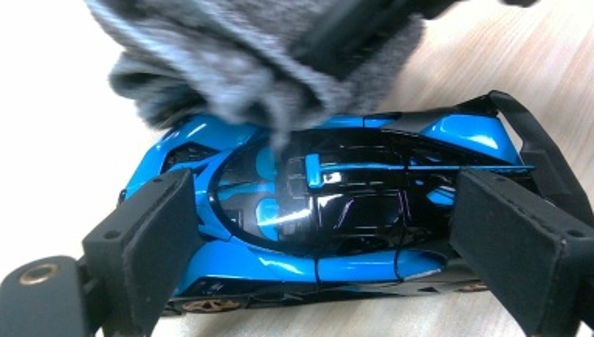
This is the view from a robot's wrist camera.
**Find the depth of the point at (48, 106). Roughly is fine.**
~14 centimeters

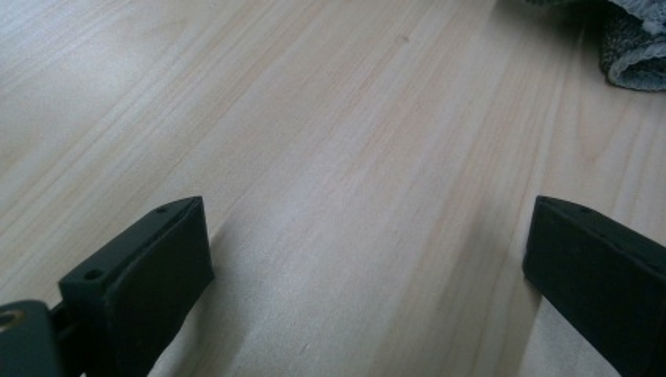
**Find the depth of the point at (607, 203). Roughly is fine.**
~11 centimeters

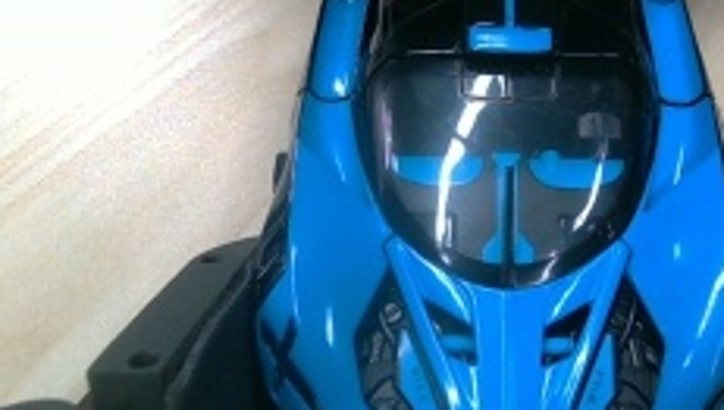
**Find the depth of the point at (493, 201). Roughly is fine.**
~8 centimeters

